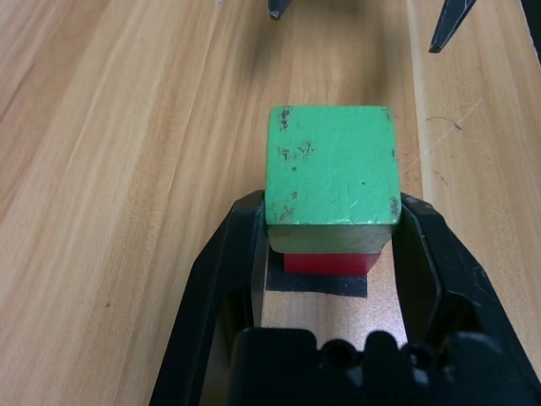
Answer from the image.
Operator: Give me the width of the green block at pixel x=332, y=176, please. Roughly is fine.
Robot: around 4 cm
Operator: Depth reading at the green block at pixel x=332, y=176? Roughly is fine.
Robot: around 11 cm
